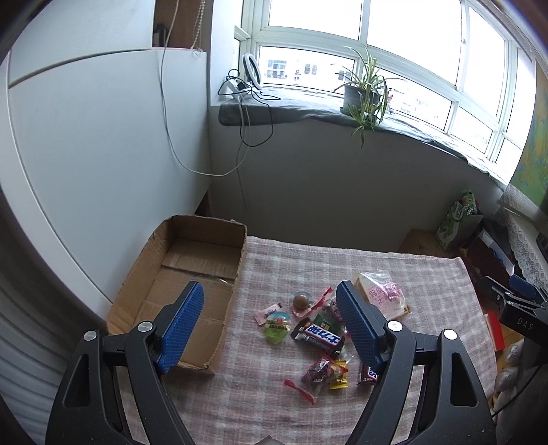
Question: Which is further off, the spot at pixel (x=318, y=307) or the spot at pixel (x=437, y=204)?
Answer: the spot at pixel (x=437, y=204)

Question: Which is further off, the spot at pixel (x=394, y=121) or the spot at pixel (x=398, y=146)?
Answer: the spot at pixel (x=394, y=121)

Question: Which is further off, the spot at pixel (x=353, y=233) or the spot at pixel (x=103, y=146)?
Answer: the spot at pixel (x=353, y=233)

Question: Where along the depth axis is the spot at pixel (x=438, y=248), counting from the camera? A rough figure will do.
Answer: 31 inches

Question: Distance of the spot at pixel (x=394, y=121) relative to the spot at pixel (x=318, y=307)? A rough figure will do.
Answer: 36 inches

